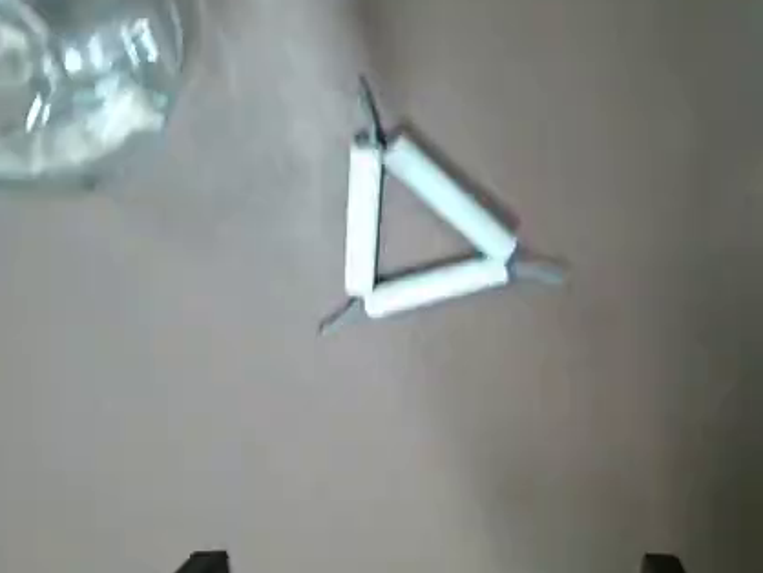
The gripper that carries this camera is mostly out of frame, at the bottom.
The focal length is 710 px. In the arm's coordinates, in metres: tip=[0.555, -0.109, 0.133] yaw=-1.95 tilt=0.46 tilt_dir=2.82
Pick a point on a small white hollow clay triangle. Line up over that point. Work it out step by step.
Small white hollow clay triangle: at (422, 239)
Going straight down, the gripper lands at: (449, 275)
Error right in the image ≈ -0.009 m
Error up in the image ≈ 0.012 m
Image right, in the arm's axes = (cos(yaw), sin(yaw)) = (cos(-1.95), sin(-1.95)) = (-0.370, -0.929)
Image up, in the arm's axes = (-sin(yaw), cos(yaw)) = (0.929, -0.370)
Move = error right × image right + error up × image up = -0.009 × (-0.370, -0.929) + 0.012 × (0.929, -0.370) = (0.014, 0.004) m
New position = tip + move = (0.555, -0.109) + (0.014, 0.004) = (0.569, -0.105) m
Distance to move = √(0.014² + 0.004²) = 0.015 m
Lined up to begin with (within 0.02 m)? 0.015 < 0.02, so yes
